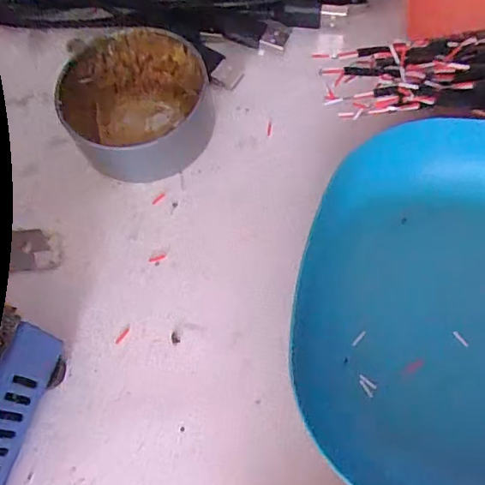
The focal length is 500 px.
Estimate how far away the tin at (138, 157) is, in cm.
22.6
